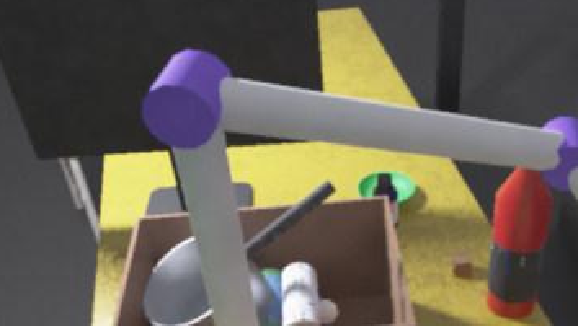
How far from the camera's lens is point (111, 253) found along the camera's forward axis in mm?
1467

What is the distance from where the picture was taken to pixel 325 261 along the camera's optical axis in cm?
123.5

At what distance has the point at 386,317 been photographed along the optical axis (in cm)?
123.3

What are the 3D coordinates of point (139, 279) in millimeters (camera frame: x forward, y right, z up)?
(1129, -225, -180)

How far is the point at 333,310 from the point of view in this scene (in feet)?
3.536

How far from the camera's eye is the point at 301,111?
24.64 inches

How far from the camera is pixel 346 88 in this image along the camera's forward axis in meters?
1.974

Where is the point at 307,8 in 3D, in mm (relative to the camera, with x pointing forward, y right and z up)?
(1318, 37, 270)

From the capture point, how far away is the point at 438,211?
1.481 metres

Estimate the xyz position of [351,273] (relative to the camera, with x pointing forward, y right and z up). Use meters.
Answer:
(1.250, 0.110, -0.193)

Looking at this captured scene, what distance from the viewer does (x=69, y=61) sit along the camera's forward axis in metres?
1.382

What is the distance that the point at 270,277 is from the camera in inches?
45.36
